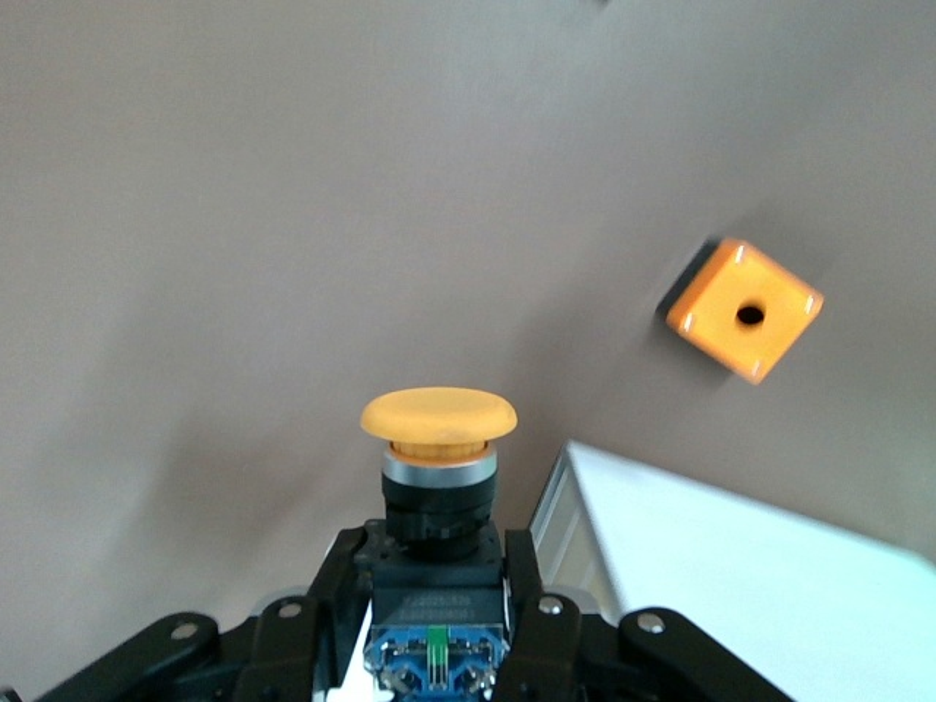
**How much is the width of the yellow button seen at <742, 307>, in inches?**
Probably around 3.4 inches.

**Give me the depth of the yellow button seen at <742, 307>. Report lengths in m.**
I'd estimate 0.416 metres.

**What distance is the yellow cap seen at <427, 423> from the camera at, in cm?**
The camera is 14.5 centimetres from the yellow cap seen at <427, 423>.

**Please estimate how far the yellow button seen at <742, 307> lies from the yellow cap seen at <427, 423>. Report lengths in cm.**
The distance is about 34.8 centimetres.

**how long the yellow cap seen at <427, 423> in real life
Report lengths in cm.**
close to 4.1 centimetres

